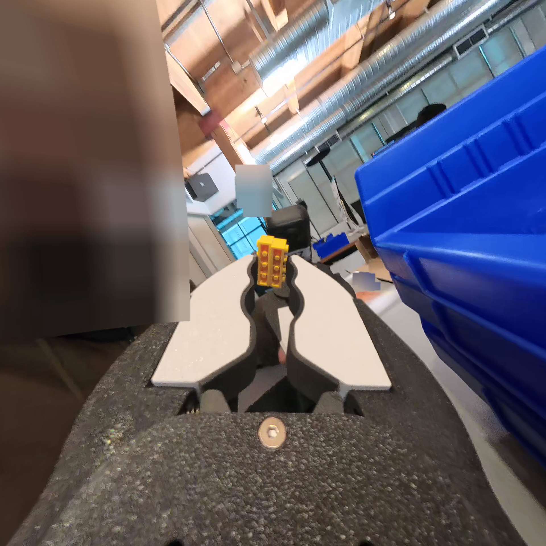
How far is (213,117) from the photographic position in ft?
10.166

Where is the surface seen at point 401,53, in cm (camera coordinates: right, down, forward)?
(226.9, -385.5, 403.0)

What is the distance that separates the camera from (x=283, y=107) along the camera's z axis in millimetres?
4684

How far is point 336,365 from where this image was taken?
0.069m

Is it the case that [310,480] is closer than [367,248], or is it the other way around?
[310,480]

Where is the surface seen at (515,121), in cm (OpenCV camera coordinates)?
(14.8, -9.2, 14.0)

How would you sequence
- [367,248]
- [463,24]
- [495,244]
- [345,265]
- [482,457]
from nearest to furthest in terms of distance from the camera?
[495,244], [482,457], [367,248], [345,265], [463,24]

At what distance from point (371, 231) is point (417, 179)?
0.044 metres

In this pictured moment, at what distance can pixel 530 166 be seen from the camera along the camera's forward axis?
0.140 meters

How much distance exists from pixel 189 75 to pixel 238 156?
1077 mm

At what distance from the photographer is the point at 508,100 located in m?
0.140

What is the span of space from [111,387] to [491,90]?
24.2 cm

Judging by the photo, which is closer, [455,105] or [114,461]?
[114,461]

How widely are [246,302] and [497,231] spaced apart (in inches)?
6.64

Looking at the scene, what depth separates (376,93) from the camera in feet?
15.580

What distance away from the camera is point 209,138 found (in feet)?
10.625

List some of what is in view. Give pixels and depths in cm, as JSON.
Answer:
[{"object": "yellow brick", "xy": [271, 261], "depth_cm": 13.7}]

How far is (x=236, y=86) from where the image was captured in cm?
297.6
